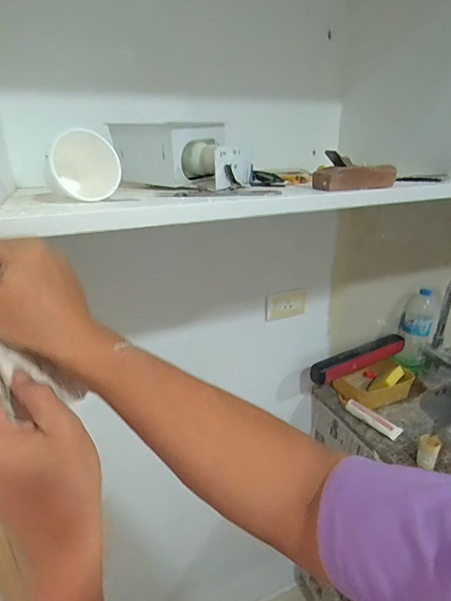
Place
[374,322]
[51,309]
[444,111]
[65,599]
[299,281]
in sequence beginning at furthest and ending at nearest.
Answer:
1. [374,322]
2. [299,281]
3. [444,111]
4. [51,309]
5. [65,599]

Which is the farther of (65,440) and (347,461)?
(347,461)

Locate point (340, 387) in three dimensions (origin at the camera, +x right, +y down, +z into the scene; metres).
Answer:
(0.344, 0.261, 1.087)

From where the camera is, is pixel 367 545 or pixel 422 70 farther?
pixel 422 70

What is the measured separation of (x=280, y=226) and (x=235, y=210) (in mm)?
464

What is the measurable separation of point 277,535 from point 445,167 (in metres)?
0.686

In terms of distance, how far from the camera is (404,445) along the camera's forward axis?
89.8 centimetres

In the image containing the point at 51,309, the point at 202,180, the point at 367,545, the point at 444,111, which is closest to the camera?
the point at 367,545

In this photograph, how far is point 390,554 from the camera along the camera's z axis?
0.761 feet

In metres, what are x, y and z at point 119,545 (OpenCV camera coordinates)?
(-0.411, 0.945, 1.400)

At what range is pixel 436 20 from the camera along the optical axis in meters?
0.632

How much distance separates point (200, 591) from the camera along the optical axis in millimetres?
1352

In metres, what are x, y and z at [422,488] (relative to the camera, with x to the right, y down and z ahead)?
(0.139, 0.133, 0.257)

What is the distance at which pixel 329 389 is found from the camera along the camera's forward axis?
3.617 ft

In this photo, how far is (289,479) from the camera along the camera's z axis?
30.2 centimetres

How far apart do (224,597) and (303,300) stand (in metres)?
1.170

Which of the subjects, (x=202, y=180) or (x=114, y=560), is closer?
(x=202, y=180)

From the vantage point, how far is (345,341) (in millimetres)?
1280

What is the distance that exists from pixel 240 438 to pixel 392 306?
1.117 metres

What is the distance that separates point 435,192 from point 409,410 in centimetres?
68.7

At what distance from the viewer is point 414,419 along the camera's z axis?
1.016 metres

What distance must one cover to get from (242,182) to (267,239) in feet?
1.119

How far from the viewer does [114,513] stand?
1438mm
